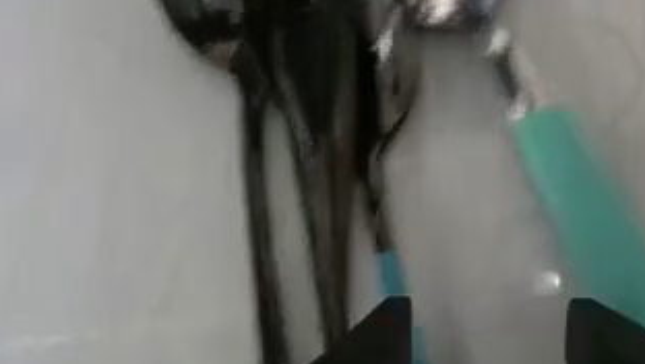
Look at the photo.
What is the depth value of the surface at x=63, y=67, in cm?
16.0
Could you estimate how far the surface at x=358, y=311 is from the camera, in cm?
12.6
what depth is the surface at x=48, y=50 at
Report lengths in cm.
16.2
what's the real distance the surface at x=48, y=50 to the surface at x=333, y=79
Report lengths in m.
0.071
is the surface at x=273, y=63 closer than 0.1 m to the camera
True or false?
false
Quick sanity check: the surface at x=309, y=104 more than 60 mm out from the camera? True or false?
true
